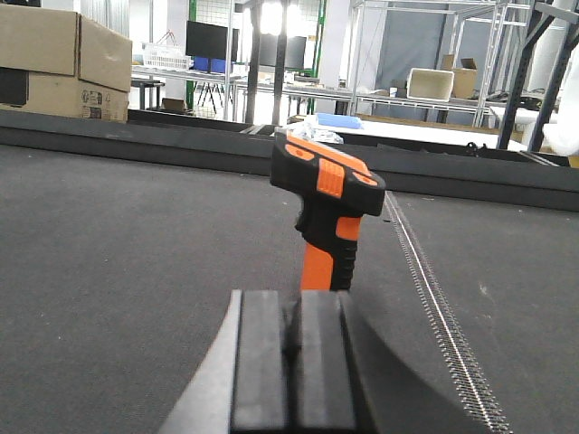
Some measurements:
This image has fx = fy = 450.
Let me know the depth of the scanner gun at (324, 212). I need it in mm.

~366 mm

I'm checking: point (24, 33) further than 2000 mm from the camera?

no

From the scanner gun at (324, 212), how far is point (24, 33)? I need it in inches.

~36.0 in

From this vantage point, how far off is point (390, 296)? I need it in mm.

~508 mm

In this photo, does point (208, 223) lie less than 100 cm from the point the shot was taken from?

yes

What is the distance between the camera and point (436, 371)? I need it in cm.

~38.7 cm

